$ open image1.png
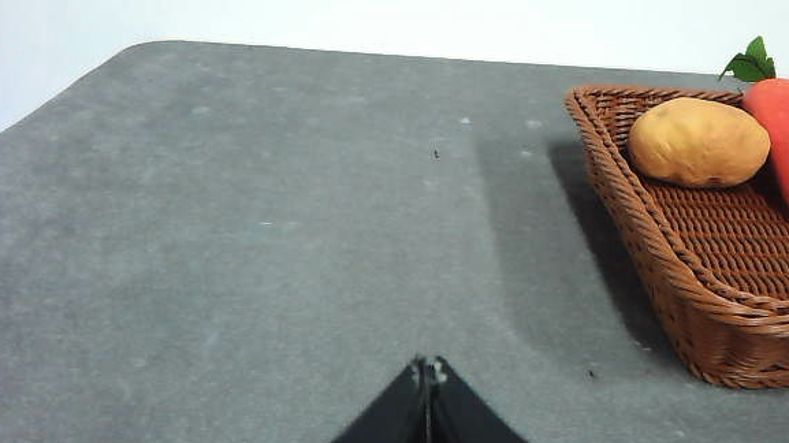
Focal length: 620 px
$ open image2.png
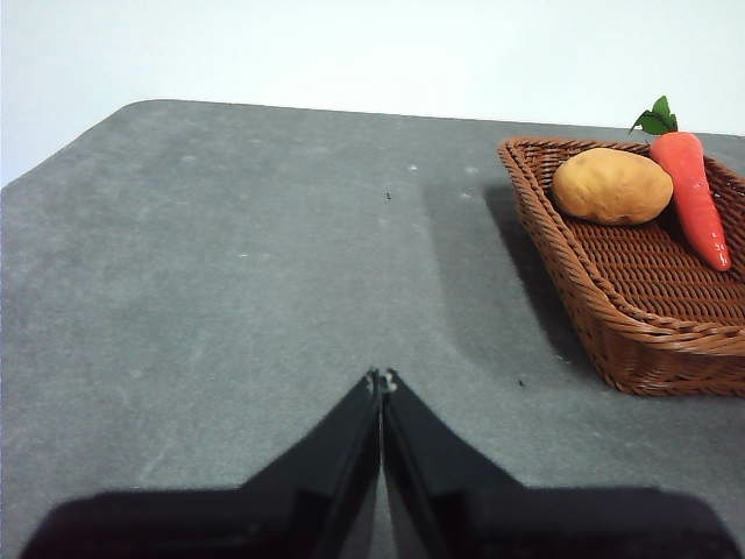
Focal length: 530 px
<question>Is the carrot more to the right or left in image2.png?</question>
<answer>right</answer>
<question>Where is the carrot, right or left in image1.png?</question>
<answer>right</answer>
